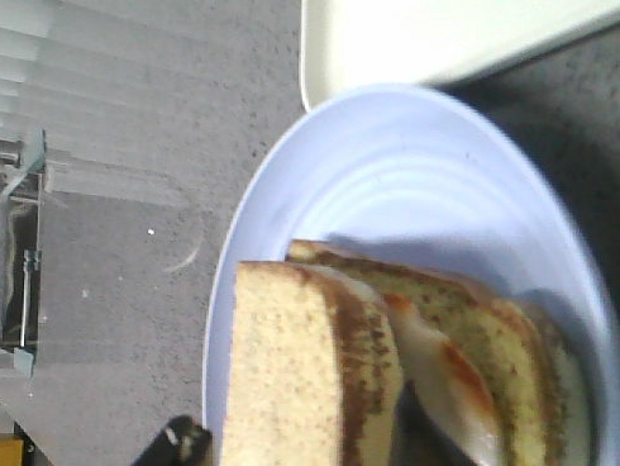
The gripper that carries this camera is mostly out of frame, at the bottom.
Can you tell me how I should move the hand, sideways, vertically and forward or back, to get to the bread near [315, 367]? No need to be exact. Don't use digits.
=> right: one centimetre, then up: zero centimetres, then forward: four centimetres
